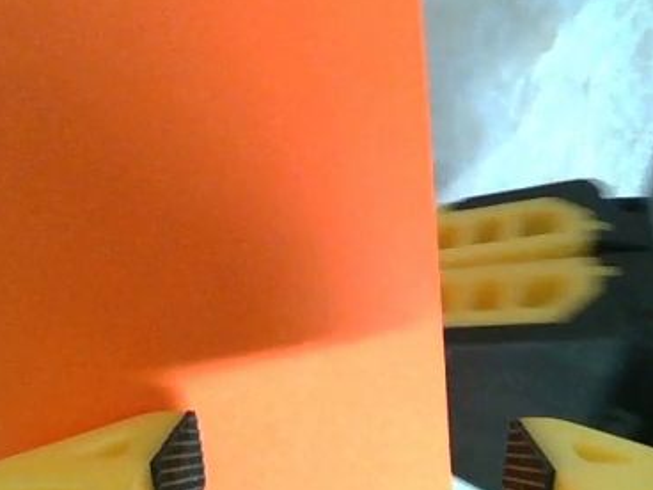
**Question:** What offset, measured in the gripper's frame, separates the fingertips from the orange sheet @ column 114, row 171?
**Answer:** Should be 3.0 cm left, 3.7 cm up and 0.9 cm forward.

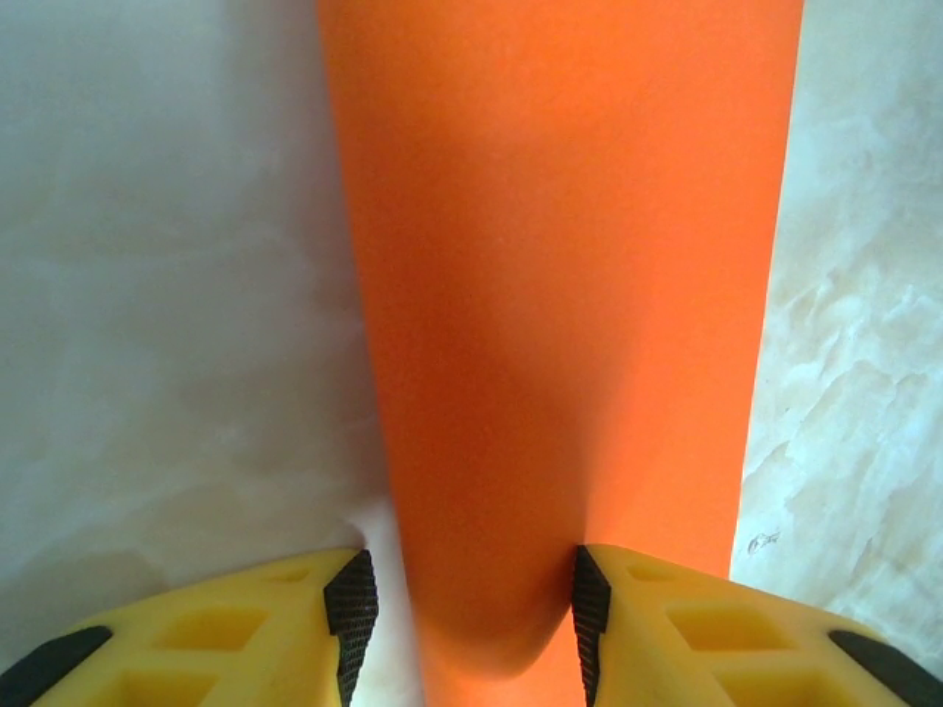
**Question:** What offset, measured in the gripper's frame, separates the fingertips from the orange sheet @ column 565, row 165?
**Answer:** Should be 1.4 cm right, 6.1 cm up and 1.6 cm forward.

